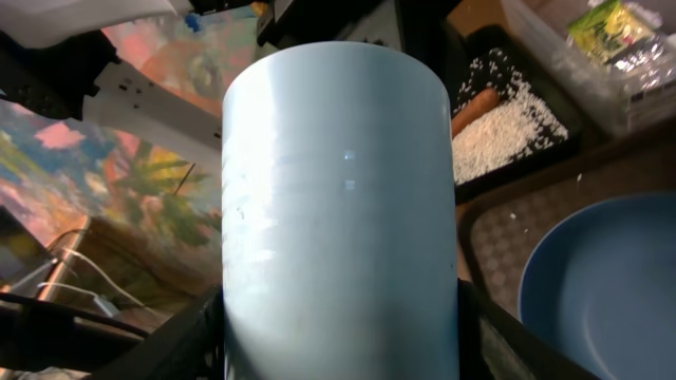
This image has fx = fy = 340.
**Work out whether pixel (34, 125) or the small orange carrot at (475, 106) is the more distant one.**
pixel (34, 125)

**Tell me how far into the scene pixel (108, 46) sits, measured from the camera. Give it in cm.**
34.3

**Depth of pixel (664, 233) from the viewer? Give it in cm.**
28.6

**Estimate how far from the lens pixel (138, 272) is. Give it in cm.**
155.0

**In the actual world, pixel (34, 125) is how far from the small orange carrot at (475, 106)? Give it in cm.**
129.2

